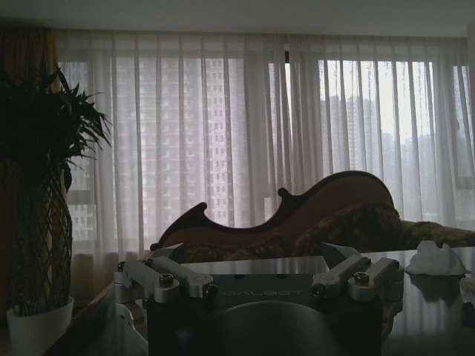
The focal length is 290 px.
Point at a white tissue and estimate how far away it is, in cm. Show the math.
Position in the image: (434, 260)
Edges: (434, 243), (434, 275)
Span in pixels = 275 - 243 = 32 px
Physical span ≈ 6.2 cm
Distance from the camera = focal length × physical span / span in pixels = 290 × 6.2 / 32 = 56.2 cm
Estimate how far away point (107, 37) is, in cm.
245.9
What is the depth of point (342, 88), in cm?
269.7
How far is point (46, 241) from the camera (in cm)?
171.4
